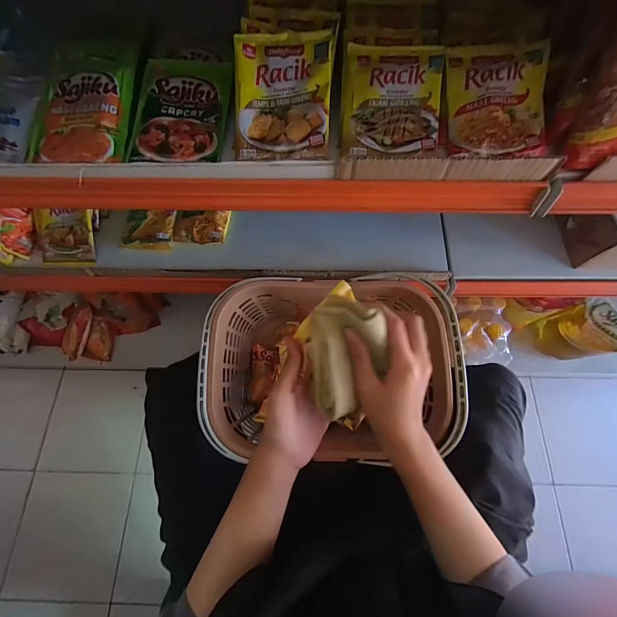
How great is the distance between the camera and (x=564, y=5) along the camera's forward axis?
300mm

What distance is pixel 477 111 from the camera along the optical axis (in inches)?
12.18

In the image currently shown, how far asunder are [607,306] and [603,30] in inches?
26.08

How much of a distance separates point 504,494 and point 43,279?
907 mm

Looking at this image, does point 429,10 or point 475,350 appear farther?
point 475,350

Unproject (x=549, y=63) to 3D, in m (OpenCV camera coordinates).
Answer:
(0.255, -0.260, 0.319)

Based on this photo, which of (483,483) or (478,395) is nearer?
(483,483)

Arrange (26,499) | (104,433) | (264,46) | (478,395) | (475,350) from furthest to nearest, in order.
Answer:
(104,433)
(26,499)
(475,350)
(478,395)
(264,46)

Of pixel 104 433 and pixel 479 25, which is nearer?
pixel 479 25

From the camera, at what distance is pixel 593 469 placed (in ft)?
3.128

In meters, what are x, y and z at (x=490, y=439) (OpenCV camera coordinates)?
(0.255, 0.183, 0.422)

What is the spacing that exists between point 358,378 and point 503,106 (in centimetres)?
31.2

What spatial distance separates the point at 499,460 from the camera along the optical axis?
16.17 inches

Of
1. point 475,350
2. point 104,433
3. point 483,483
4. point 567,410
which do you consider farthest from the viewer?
point 104,433

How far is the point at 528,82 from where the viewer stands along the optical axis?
0.309 m

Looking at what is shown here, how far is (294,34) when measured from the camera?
0.312 metres

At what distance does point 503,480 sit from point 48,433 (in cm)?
125.5

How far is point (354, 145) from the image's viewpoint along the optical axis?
31.8 centimetres

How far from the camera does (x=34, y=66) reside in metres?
0.368

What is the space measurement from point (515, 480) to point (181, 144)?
587 millimetres

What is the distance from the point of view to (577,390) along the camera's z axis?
0.999m

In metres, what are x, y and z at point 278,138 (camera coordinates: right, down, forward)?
(-0.031, -0.177, 0.314)

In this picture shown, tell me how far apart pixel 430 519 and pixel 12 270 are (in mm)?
816
